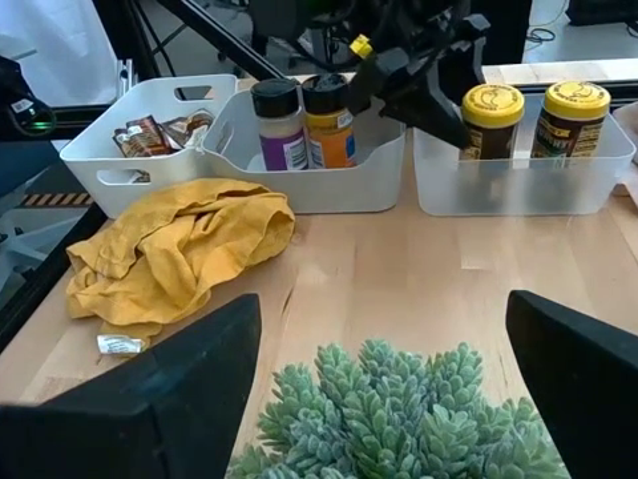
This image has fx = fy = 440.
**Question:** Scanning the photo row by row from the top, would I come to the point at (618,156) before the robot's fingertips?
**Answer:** yes

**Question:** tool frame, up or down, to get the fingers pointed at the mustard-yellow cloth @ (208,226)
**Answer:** down

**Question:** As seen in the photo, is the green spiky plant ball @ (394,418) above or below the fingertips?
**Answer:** below

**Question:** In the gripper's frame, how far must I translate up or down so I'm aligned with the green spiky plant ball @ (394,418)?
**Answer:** 5.1 cm down

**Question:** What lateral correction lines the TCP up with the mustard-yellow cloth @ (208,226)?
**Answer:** 12.5 cm left

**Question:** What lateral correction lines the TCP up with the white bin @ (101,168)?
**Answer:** 24.7 cm left

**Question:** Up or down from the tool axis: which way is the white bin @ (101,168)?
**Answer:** down

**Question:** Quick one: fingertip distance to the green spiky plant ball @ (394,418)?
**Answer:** approximately 5.5 cm

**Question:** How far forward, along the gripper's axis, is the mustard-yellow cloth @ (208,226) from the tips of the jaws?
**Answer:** approximately 25.5 cm

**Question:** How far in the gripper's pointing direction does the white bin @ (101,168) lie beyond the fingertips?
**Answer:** approximately 32.7 cm

